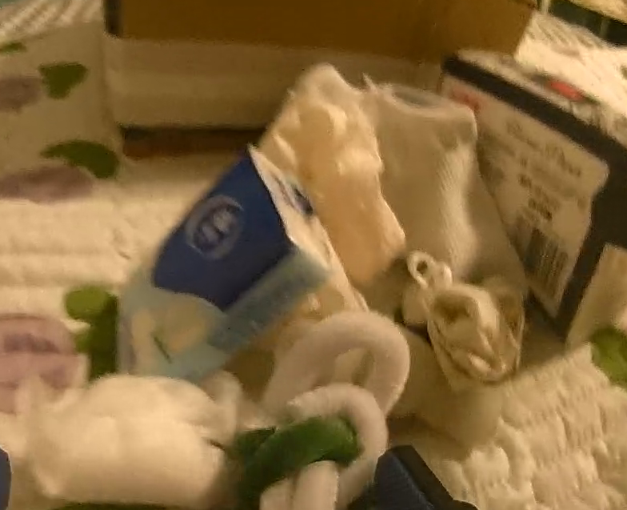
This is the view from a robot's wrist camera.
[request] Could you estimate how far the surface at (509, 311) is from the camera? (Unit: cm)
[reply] 16.3
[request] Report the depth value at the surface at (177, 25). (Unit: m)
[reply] 0.185
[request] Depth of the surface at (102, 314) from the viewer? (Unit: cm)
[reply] 16.7
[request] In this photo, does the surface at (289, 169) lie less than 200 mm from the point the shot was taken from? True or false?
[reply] true
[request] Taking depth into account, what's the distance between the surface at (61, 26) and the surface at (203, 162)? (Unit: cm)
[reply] 20.9
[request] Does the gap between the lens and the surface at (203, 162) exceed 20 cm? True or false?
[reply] true
